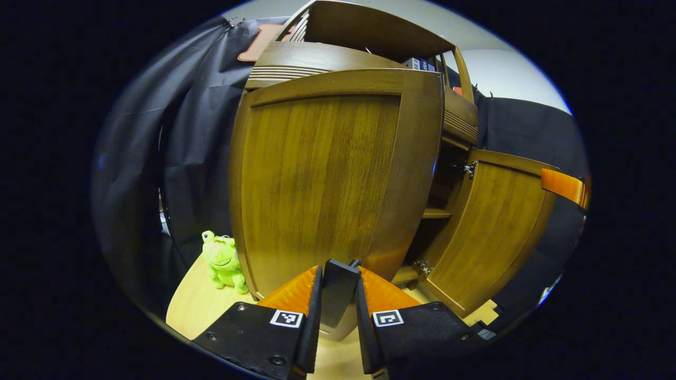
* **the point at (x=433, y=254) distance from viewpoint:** 42 centimetres.
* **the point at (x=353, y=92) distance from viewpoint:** 12 centimetres.
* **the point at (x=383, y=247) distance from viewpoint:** 14 centimetres.
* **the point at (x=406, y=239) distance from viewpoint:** 13 centimetres.
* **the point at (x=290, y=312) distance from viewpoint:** 7 centimetres.
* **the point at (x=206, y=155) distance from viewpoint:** 47 centimetres.
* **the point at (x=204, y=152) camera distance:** 46 centimetres.
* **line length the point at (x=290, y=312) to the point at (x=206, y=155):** 66 centimetres.
